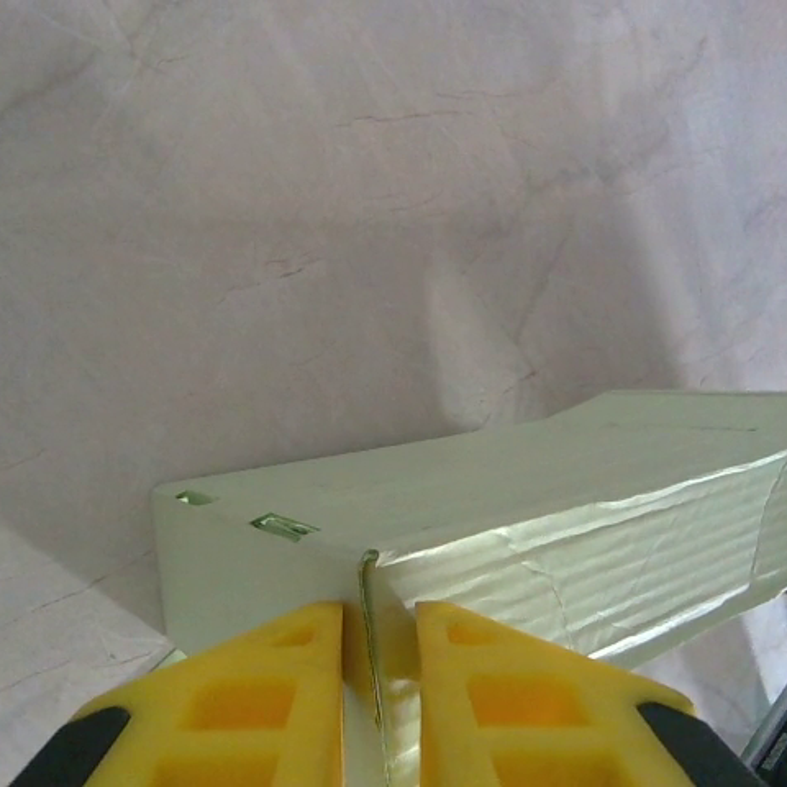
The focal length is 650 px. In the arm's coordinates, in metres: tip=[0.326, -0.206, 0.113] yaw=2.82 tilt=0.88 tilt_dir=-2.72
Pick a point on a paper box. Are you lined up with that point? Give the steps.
Paper box: at (614, 525)
Going straight down, the gripper lands at: (261, 603)
Offset right in the picture ≈ 0.052 m
Offset up in the picture ≈ 0.013 m
Picture right, in the arm's axes = (cos(yaw), sin(yaw)) = (cos(2.82), sin(2.82)) = (-0.949, 0.316)
Picture up, in the arm's axes = (-sin(yaw), cos(yaw)) = (-0.316, -0.949)
Move = offset right × picture right + offset up × picture up = 0.052 × (-0.949, 0.316) + 0.013 × (-0.316, -0.949) = (-0.053, 0.004) m
New position = tip + move = (0.326, -0.206) + (-0.053, 0.004) = (0.273, -0.202) m
Length of the move = √((-0.053)² + 0.004²) = 0.053 m
Lined up (within 0.02 m)? 0.053 ≥ 0.02, so no
